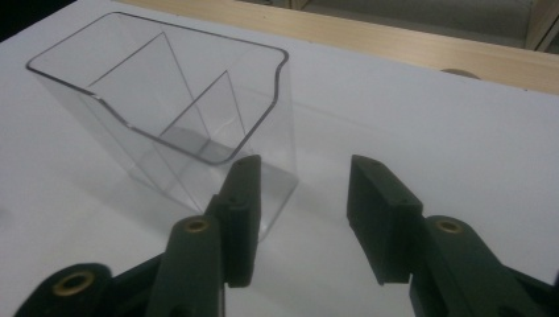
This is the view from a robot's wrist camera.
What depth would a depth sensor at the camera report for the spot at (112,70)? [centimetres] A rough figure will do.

Around 15 centimetres.

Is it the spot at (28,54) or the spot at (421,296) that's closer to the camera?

The spot at (421,296).

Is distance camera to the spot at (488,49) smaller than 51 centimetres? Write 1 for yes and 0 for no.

1

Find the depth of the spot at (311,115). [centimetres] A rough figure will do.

Around 25 centimetres.

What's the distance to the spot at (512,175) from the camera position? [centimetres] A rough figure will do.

Around 20 centimetres.

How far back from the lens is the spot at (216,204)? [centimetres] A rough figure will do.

Around 8 centimetres.

